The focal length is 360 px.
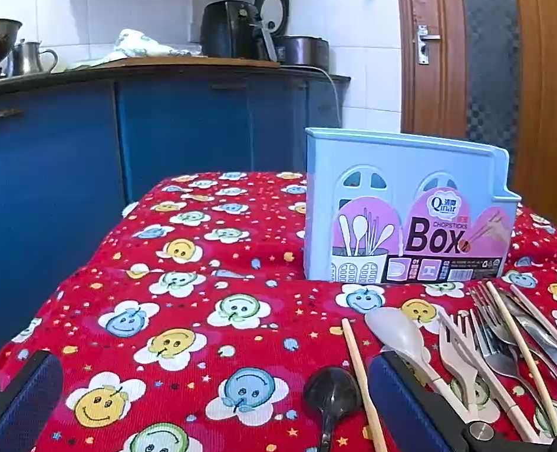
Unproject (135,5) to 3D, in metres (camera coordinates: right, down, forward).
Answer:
(-0.501, -0.853, 1.120)

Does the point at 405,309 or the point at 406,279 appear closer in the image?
the point at 405,309

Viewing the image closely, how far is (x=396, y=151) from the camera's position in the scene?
24.2 centimetres

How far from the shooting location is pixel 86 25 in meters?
0.980

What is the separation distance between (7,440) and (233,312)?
176 millimetres

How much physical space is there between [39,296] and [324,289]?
0.592 metres

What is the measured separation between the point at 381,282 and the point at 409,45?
148.9 centimetres

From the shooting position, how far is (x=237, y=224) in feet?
1.207

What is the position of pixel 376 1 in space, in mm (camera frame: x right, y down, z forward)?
(487, -1024, 1402)

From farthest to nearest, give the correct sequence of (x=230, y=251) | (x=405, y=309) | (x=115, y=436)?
1. (x=230, y=251)
2. (x=405, y=309)
3. (x=115, y=436)

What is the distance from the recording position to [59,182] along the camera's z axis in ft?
1.908

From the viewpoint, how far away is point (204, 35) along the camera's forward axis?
4.139ft

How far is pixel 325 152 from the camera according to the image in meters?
0.247

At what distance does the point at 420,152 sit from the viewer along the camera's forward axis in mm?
242

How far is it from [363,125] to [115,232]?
1.513 meters

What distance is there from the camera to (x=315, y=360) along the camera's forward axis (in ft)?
0.621

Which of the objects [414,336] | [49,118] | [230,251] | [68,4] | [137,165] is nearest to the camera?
[414,336]

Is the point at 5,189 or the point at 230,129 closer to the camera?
the point at 5,189

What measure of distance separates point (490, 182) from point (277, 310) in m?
0.193

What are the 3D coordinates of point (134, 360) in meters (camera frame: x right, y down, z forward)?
(-0.078, 0.075, 0.180)

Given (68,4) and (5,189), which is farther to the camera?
(68,4)

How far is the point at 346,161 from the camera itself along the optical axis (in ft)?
0.809

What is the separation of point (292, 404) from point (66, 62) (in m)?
1.225
